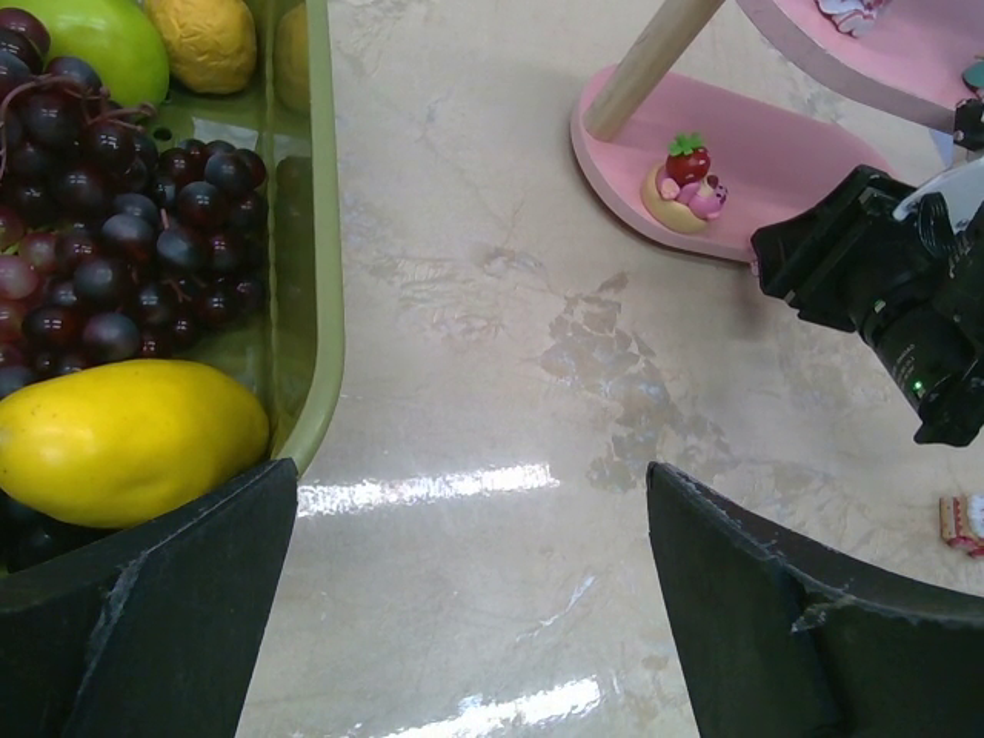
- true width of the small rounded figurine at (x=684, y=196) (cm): 5.0
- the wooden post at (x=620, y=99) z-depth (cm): 43.5
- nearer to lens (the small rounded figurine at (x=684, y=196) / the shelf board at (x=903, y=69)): shelf board
